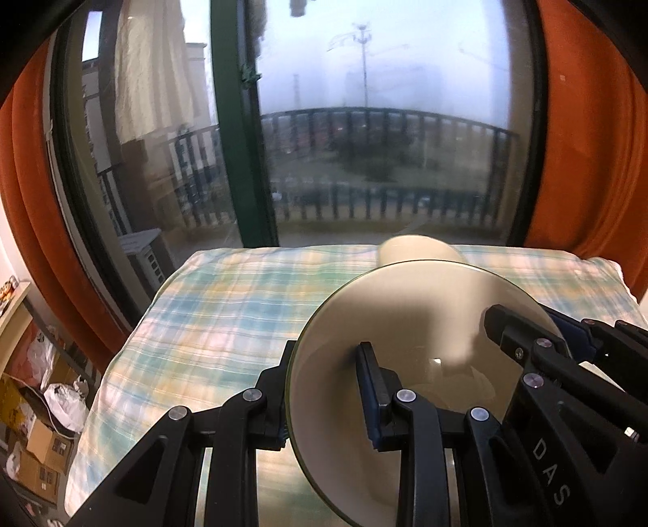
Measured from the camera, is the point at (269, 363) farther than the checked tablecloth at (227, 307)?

no

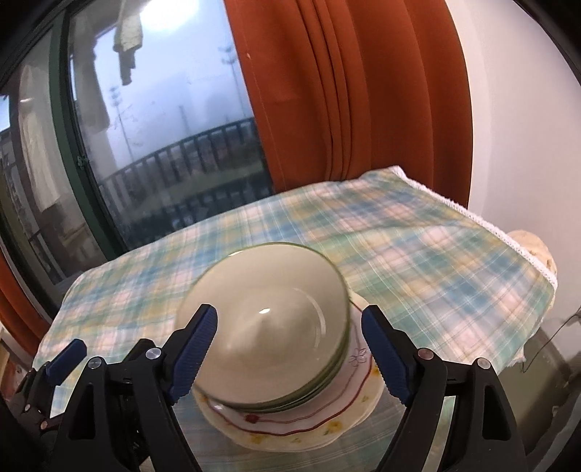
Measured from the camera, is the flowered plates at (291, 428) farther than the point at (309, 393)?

yes

